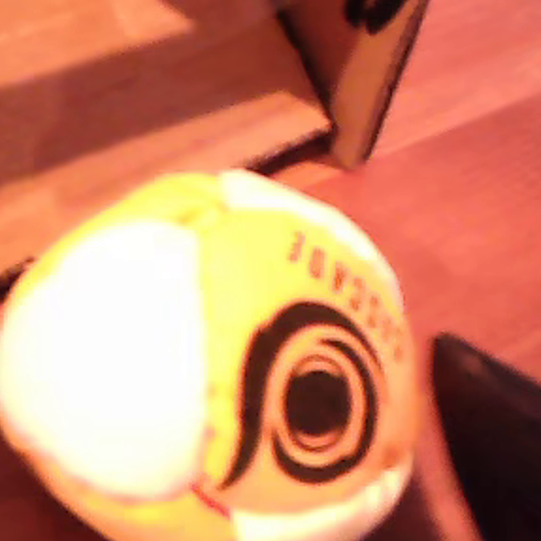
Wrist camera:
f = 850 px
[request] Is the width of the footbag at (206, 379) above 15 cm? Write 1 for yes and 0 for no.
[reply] 0
